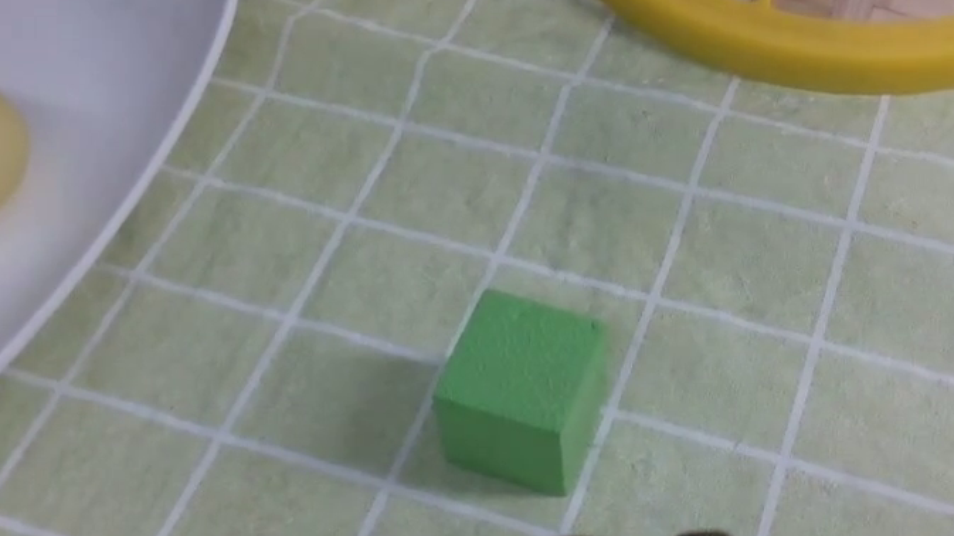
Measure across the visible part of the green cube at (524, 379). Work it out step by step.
Physical span ≈ 4.7 cm
Opposite edges: (493, 476), (549, 306)
Apparent span = √((549 − 493)² + (476 − 306)²) = 179 px
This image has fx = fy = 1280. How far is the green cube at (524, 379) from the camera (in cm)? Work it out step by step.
Depth = focal length × physical span ÷ apparent span = 1280 × 4.7 ÷ 179 = 33.6 cm
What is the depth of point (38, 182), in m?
0.399
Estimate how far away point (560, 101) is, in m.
0.426
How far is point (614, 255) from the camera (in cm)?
38.8
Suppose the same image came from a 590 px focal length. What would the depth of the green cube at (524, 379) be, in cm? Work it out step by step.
Depth = focal length × physical span ÷ apparent span = 590 × 4.7 ÷ 179 = 15.5 cm
